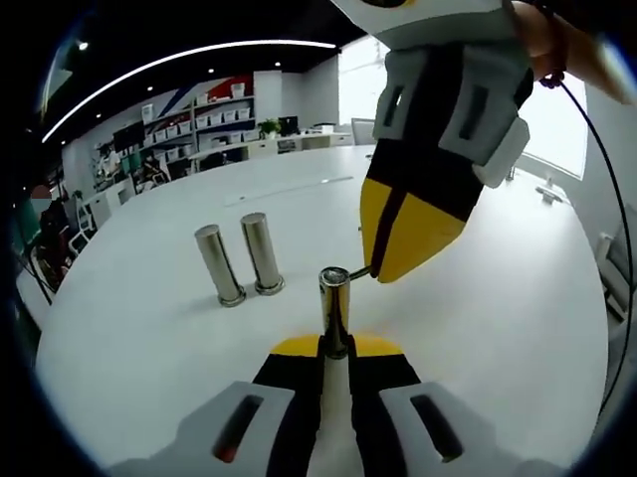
A string stretched from point (273, 77) to point (254, 241) would measure 595.9 centimeters.
The distance of point (211, 233) from point (188, 340) is about 8.6 centimeters.
Measured from the camera, the closer of point (211, 233) and point (347, 277) is point (347, 277).
A straight line from point (347, 277) to point (319, 250) would be 13.2 centimeters long.
From the lens, point (319, 250) is about 22.2 centimeters away.
The distance from the camera to point (273, 77) comes out to 405.2 centimeters.
